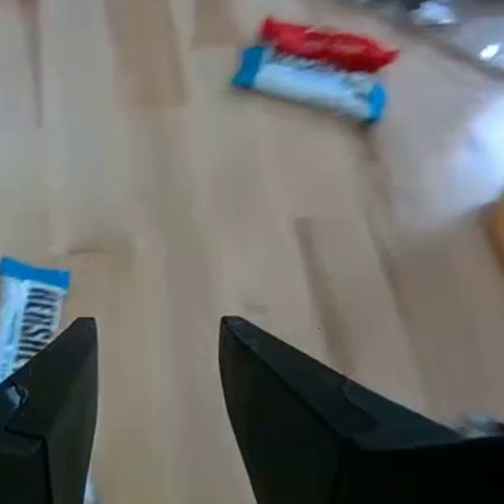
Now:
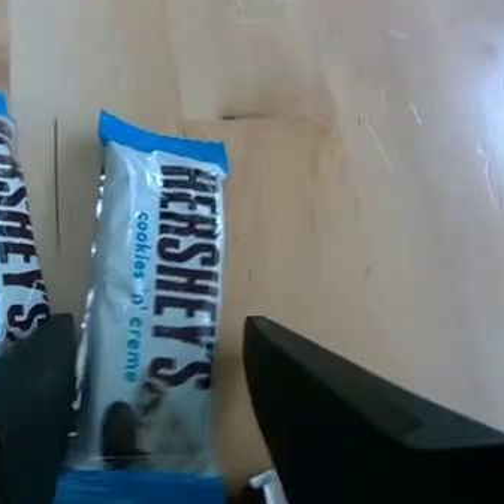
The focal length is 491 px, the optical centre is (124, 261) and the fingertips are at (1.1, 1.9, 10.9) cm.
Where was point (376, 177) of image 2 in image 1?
[152, 286]
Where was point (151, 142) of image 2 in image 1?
[27, 273]
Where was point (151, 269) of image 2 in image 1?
[16, 341]
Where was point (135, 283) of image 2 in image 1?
[7, 348]
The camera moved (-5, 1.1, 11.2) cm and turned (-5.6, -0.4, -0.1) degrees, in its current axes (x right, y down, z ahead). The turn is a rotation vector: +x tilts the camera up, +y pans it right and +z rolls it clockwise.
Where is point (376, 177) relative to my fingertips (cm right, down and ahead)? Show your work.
Same point in image 1: (152, 286)
Lens distortion: small
With the camera's turn undone = (152, 286) rotated by (5.6, 0.4, 0.1) degrees = (155, 238)
Parallax in x = 155 - 376 = -221 px
Pixels from centre = 155 - 124 = 31 px
Depth = (focal length * move right - pixels from centre * move ahead) / parallax = (491 * (-5) - 31 * 11.2) / (-221) = (-2455 - 347.2) / (-221) = -2802.2 / (-221) = 12.7 cm
Right of the camera = (x - centre x) * depth / focal length = (376 - 124) * 12.7 / 491 = 6.5 cm
Down from the camera = (y - centre y) * depth / focal length = (177 - 261) * 12.7 / 491 = -2.2 cm
Offset = (right, down, depth) - fingertips = (6.5, -2.2, 12.7) - (1.1, 1.9, 10.9) = (5.4, -4.1, 1.8) cm
Between the fingers? no
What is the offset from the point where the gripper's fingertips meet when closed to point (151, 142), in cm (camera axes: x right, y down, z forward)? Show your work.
Same point in image 1: (27, 273)
Lens distortion: small
With the camera's turn undone = (27, 273) rotated by (5.6, 0.4, 0.1) degrees = (30, 225)
Parallax in x = 30 - 151 = -121 px
Pixels from centre = 30 - 124 = -94 px
Depth = (focal length * move right - pixels from centre * move ahead) / parallax = (491 * (-5) - (-94) * 11.2) / (-121) = (-2455 - (-1052.8)) / (-121) = -1402.2 / (-121) = 11.6 cm
Right of the camera = (x - centre x) * depth / focal length = (151 - 124) * 11.6 / 491 = 0.6 cm
Down from the camera = (y - centre y) * depth / focal length = (142 - 261) * 11.6 / 491 = -2.8 cm
Offset = (right, down, depth) - fingertips = (0.6, -2.8, 11.6) - (1.1, 1.9, 10.9) = (-0.5, -4.7, 0.7) cm
Between the fingers? no
